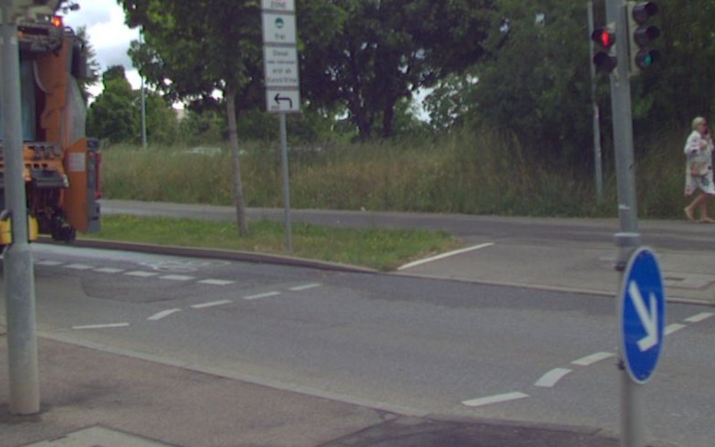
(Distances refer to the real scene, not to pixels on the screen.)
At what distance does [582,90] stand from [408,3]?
8.21m

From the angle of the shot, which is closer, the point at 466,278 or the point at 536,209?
the point at 466,278

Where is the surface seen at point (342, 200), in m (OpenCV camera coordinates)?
(-0.35, -0.50, 20.28)

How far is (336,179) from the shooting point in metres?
21.6

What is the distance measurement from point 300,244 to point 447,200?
545 cm

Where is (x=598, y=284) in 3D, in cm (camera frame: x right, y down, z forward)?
(255, 62, 994)

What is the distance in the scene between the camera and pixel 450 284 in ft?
34.2

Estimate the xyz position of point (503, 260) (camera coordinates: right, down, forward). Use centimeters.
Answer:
(183, 45, 1173)

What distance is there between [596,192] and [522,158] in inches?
88.7

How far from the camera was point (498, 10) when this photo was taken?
21786 millimetres

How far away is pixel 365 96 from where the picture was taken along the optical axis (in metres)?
26.8

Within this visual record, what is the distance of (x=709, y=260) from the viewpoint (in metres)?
10.9

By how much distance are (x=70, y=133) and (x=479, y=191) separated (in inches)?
353

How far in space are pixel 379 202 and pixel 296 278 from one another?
9.03m

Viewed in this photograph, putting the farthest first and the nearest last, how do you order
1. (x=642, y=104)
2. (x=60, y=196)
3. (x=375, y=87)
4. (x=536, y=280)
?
(x=375, y=87) → (x=642, y=104) → (x=60, y=196) → (x=536, y=280)

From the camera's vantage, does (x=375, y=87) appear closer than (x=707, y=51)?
No

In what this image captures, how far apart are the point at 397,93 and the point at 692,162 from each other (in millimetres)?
14973

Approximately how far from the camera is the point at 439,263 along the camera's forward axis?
38.3ft

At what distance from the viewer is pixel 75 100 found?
38.5 ft

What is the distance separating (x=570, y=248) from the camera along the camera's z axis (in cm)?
1243

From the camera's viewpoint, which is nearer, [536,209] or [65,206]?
[65,206]

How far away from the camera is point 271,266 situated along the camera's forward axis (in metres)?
12.5

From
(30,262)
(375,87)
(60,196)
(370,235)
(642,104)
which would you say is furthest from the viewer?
(375,87)
